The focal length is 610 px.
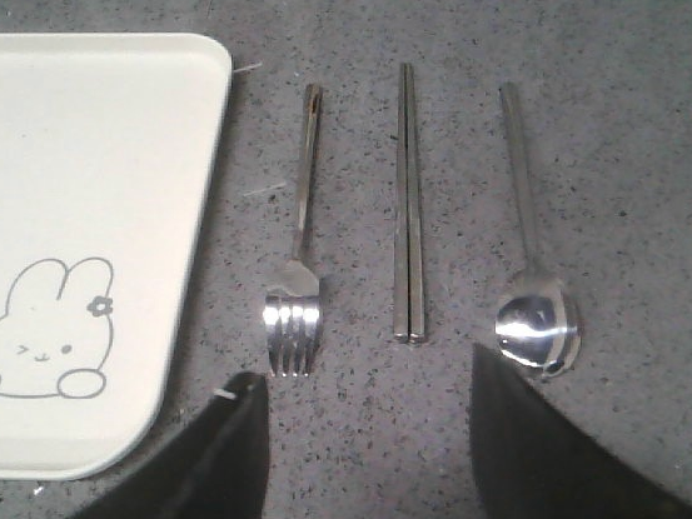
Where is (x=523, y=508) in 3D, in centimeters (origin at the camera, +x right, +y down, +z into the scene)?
(2.5, 3.4, 8.6)

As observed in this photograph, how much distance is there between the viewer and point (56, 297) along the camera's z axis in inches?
11.56

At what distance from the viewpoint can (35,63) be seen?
0.389 metres

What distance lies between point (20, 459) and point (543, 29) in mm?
368

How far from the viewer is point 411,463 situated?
9.63 inches

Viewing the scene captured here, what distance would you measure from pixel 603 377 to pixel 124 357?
0.676 ft

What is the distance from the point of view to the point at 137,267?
0.301m

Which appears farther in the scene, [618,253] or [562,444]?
[618,253]

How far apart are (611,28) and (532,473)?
0.381 meters

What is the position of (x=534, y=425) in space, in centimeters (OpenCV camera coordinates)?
(2.7, 2.4, 8.8)

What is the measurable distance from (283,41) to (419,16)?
0.300 feet

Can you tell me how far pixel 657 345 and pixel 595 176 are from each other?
0.097m

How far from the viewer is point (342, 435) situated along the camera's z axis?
0.827ft

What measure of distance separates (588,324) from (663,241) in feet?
0.205

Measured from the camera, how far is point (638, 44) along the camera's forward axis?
0.377 m

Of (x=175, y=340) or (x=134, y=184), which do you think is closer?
(x=175, y=340)

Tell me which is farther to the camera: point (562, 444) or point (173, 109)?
point (173, 109)

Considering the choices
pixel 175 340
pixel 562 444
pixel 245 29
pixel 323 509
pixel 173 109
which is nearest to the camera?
pixel 562 444

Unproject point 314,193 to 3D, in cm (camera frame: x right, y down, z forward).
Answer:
(-1.6, -3.5, 32.4)

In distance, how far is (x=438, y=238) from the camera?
304mm

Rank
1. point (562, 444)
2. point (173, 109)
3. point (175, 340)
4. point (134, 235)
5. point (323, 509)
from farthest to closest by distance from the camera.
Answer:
point (173, 109), point (134, 235), point (175, 340), point (323, 509), point (562, 444)

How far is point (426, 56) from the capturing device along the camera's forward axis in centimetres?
38.0

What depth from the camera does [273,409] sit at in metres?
0.260
